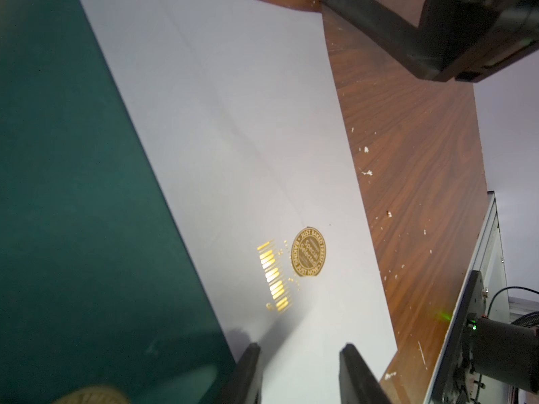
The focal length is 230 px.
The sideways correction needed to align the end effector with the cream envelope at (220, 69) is 1.2 in left.
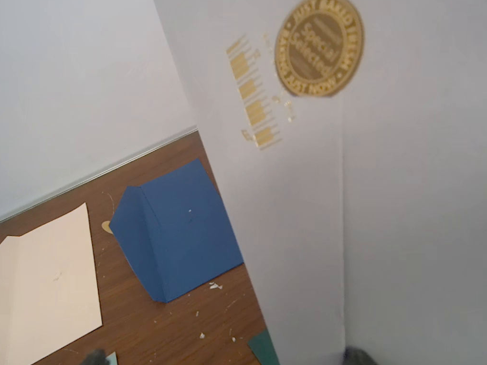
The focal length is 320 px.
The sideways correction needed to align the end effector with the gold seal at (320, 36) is 1.0 in right.
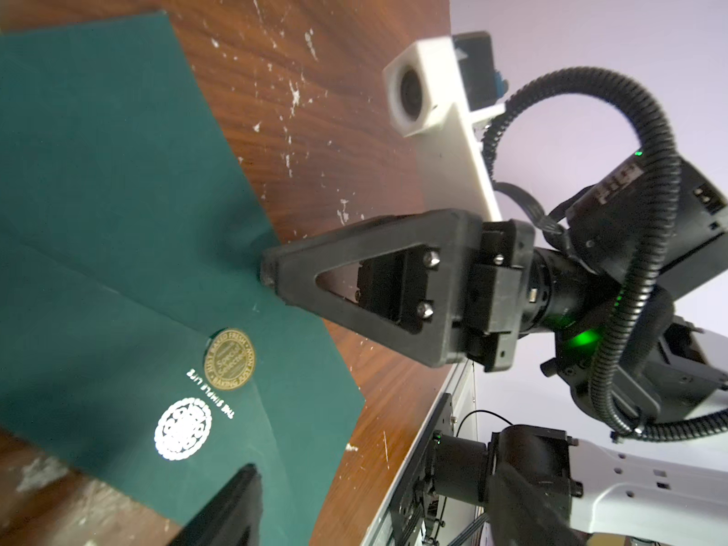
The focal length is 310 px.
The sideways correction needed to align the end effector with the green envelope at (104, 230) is 3.2 in left.
